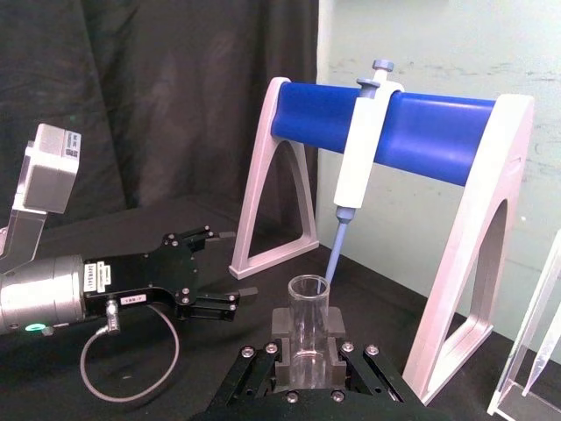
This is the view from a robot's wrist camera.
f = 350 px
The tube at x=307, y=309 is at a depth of 14.2 centimetres.
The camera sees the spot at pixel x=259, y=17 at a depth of 73.0 centimetres.
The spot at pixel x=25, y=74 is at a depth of 53.2 centimetres.
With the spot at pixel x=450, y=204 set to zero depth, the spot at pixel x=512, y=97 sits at -45.3 centimetres.
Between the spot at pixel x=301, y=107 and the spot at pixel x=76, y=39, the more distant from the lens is the spot at pixel x=76, y=39.
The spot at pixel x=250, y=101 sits 78.3 centimetres from the camera.
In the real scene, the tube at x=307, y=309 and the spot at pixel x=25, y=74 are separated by 61.7 centimetres, point to point.
